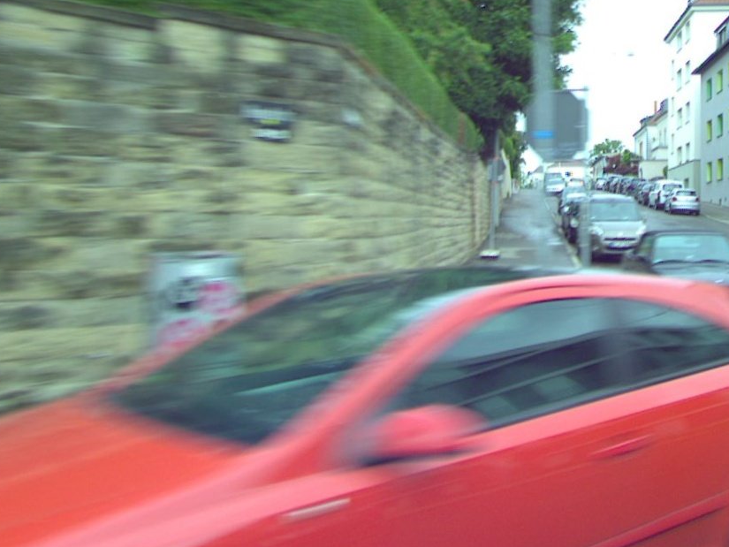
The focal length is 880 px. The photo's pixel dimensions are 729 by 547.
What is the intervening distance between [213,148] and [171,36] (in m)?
0.91

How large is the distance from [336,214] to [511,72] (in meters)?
28.0

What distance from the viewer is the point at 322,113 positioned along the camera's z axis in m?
7.93

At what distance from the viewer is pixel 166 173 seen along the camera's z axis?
23.5 ft

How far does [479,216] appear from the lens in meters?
26.9

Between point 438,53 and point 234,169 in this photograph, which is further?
point 438,53

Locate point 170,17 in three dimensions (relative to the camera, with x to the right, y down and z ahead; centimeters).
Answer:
(-154, -200, 725)

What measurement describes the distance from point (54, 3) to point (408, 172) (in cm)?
604

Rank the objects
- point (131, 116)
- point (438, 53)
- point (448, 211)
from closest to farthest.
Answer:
point (131, 116) → point (448, 211) → point (438, 53)

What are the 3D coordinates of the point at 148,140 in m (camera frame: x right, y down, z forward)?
(-1.67, -1.01, 7.11)

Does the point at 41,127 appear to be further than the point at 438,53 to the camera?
No

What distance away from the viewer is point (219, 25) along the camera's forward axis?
746 cm

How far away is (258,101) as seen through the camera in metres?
7.49

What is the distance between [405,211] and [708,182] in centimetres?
5333

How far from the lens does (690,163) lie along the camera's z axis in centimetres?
6547

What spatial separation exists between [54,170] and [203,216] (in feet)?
3.85

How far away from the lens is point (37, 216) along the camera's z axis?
662 cm

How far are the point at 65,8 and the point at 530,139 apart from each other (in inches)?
239

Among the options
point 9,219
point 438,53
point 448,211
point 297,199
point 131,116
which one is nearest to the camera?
point 9,219

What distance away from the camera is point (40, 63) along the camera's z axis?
6734 millimetres

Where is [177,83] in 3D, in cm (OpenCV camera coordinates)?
(-150, -149, 728)

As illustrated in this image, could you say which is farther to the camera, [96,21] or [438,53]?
[438,53]

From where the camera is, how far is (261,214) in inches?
300
